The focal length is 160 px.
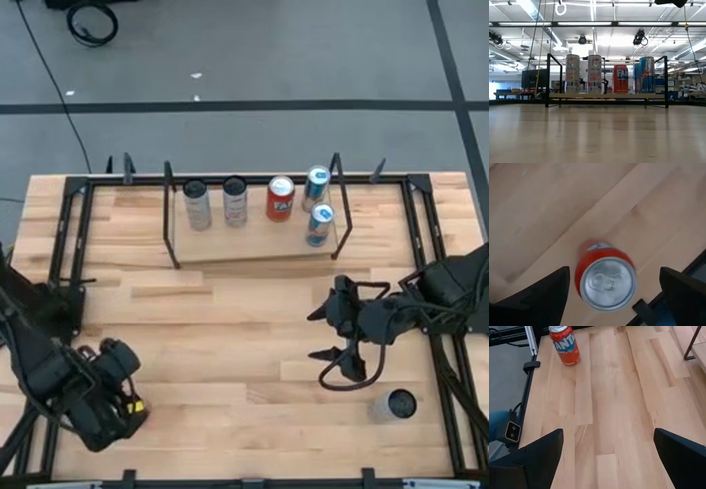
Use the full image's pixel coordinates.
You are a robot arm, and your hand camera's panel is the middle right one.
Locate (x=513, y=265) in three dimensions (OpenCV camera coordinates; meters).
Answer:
(-0.134, 0.034, 0.265)

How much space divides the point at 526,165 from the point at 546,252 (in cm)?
13.3

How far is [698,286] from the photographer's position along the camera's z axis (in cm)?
7.5

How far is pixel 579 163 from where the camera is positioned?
0.830ft

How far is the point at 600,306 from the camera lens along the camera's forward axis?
0.159m

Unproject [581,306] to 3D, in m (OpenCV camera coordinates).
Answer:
(-0.029, 0.112, 0.292)

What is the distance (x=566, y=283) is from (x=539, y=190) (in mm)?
200

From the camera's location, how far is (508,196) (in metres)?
0.248

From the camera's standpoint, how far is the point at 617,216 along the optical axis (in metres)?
0.274

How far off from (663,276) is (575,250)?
0.625 ft

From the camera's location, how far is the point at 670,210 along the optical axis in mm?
284

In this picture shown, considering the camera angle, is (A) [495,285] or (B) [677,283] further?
(A) [495,285]

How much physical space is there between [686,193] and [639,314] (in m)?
0.236

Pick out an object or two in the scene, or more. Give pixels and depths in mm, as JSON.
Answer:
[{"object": "orange can", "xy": [606, 281], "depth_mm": 158}]

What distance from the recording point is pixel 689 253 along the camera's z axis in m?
0.304

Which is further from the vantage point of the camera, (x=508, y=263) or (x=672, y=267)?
(x=672, y=267)

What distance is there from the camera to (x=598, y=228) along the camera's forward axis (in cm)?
27.3

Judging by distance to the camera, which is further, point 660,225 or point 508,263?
point 660,225
